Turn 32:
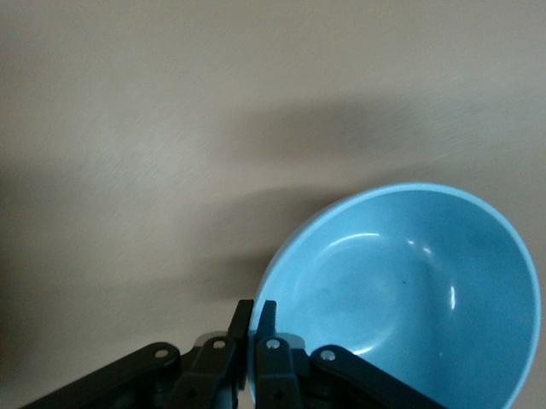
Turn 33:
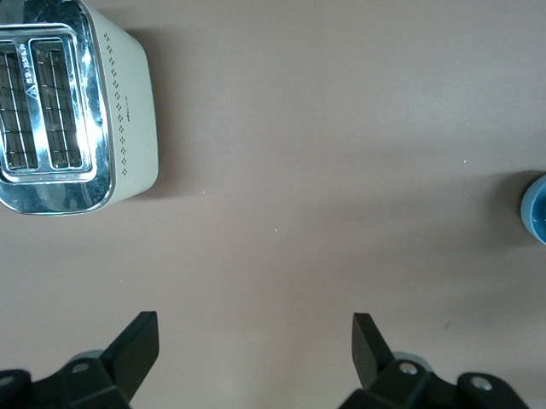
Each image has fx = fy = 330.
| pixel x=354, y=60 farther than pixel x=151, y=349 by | 0.378 metres |
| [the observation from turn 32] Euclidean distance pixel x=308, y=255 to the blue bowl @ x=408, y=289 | 0.062 metres |
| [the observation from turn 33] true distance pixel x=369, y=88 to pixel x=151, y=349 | 0.507 metres |
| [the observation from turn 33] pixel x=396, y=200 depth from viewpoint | 0.566 metres |
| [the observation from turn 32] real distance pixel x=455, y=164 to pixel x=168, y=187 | 0.168 metres |
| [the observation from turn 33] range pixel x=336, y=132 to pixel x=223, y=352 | 0.451 metres |
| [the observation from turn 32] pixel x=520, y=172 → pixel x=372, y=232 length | 0.100 metres |
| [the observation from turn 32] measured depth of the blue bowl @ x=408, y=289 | 0.188 metres |
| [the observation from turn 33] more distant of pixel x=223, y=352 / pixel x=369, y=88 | Pixel x=223, y=352 |
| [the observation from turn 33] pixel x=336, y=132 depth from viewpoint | 0.545 metres |
